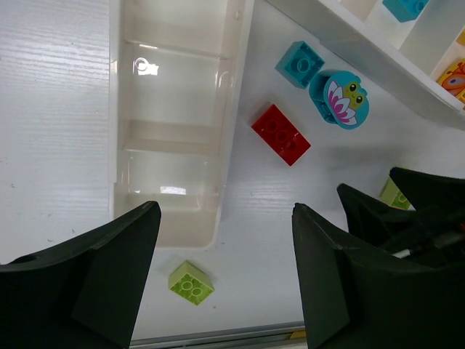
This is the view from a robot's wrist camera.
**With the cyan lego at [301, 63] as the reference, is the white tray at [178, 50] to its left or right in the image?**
left

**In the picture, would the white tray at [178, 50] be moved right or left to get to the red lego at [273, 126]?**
right

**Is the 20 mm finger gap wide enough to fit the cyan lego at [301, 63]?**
no

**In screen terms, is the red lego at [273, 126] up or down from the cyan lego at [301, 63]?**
down

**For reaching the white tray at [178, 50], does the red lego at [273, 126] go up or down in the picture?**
up

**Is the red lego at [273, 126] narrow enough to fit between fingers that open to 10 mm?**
no

